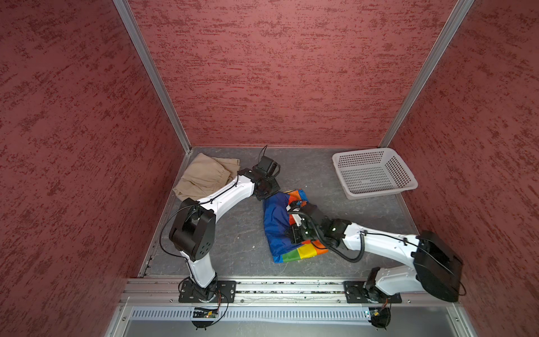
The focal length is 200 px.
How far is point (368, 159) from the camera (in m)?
1.121
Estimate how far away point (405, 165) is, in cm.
102.9
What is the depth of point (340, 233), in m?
0.587
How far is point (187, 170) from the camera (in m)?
1.085
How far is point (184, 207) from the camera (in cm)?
46.1
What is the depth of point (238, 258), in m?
0.833
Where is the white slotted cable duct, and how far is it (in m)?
(362, 312), 0.718 m
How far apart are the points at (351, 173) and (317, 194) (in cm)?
24.3
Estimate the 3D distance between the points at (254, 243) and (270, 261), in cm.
9.9
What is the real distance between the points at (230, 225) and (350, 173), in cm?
68.5
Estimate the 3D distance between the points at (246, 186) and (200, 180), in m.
0.517
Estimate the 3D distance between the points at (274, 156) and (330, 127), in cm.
36.2
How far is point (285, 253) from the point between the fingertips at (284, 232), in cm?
7.9
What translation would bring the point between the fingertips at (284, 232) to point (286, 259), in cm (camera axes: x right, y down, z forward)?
0.5, 9.7, -1.6
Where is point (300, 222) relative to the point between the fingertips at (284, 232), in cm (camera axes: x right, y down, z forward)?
5.4, -6.0, -6.6
